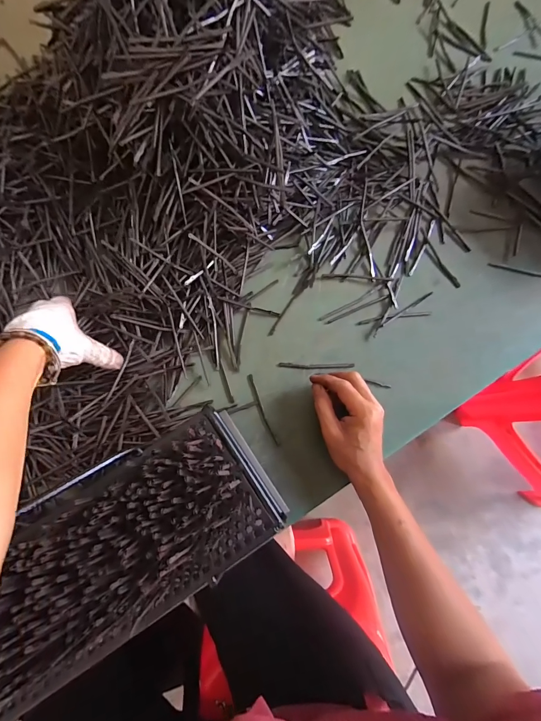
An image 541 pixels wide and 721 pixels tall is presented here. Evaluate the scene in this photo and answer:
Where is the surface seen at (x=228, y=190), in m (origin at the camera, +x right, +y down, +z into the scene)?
(-0.054, -0.217, 0.449)

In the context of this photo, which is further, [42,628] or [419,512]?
[419,512]

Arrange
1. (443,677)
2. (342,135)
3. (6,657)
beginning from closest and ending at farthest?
(6,657) → (443,677) → (342,135)

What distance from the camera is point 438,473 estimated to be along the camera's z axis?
1003mm

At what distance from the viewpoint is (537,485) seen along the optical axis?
917 mm

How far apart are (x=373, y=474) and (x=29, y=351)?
14.25 inches

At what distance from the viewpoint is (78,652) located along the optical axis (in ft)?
0.913

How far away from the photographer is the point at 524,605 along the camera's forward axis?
958mm

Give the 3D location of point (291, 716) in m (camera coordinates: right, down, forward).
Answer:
(0.023, 0.391, 0.361)

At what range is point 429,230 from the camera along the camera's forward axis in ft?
1.611

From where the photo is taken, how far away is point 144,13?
15.26 inches

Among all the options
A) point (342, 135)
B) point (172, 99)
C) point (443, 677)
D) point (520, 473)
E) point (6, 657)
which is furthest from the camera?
point (520, 473)

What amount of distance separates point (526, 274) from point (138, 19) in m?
0.568

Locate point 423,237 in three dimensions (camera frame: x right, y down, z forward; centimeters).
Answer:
(21.3, -17.0, 48.9)

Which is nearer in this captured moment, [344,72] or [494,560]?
[344,72]

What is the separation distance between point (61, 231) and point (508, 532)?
130.5 cm

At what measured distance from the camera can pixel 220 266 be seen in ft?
1.532

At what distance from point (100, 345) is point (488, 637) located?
51.2cm

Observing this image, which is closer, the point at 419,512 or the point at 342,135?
the point at 342,135

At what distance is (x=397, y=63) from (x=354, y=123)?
146 mm

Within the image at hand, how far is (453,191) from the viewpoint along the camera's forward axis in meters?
0.502

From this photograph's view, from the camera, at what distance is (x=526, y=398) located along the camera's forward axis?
823 millimetres

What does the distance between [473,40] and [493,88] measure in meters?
0.104
